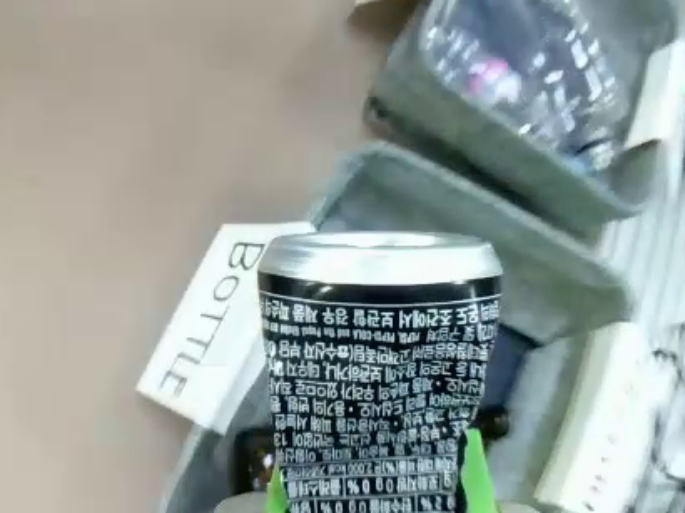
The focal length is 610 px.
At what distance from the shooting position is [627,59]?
57.0 centimetres

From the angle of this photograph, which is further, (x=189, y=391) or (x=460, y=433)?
(x=189, y=391)

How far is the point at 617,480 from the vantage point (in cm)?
37.3

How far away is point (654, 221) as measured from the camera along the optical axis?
0.722m

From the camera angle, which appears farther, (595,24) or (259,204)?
(595,24)

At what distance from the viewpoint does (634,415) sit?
359mm

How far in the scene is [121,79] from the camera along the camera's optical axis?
448 mm

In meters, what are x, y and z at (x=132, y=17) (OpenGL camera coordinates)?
(-0.174, 0.205, -0.465)

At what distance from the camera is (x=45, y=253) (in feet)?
1.311

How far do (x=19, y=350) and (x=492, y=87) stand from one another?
0.400 meters

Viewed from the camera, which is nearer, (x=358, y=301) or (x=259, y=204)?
(x=358, y=301)

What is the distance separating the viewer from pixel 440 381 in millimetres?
112

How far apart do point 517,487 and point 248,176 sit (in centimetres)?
30.1

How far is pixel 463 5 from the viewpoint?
52.7 centimetres

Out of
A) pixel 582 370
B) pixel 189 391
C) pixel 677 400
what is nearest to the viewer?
pixel 189 391

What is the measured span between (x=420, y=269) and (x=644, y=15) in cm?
59.3

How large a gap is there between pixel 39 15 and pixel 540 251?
1.450 ft

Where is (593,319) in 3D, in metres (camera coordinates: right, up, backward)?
(0.181, -0.043, -0.410)

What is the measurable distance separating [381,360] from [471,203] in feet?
0.970

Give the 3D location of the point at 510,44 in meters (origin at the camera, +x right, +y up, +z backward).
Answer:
(0.156, 0.200, -0.530)

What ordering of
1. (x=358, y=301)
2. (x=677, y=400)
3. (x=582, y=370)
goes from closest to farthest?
(x=358, y=301) → (x=582, y=370) → (x=677, y=400)

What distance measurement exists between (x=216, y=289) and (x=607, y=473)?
0.929 ft

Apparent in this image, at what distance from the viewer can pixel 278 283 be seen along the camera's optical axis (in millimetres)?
110
